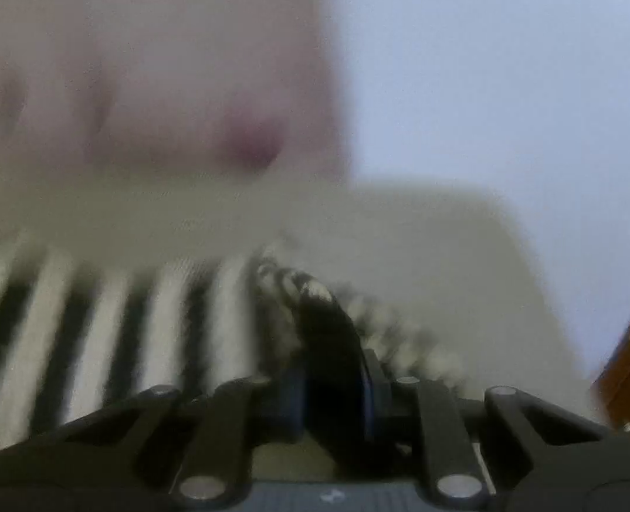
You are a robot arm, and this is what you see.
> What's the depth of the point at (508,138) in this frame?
39 cm
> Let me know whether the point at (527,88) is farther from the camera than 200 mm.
Yes
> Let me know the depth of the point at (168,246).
31 cm
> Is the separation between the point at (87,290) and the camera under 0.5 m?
Yes
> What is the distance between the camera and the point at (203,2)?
32 cm
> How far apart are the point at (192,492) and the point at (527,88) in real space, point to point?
42 cm
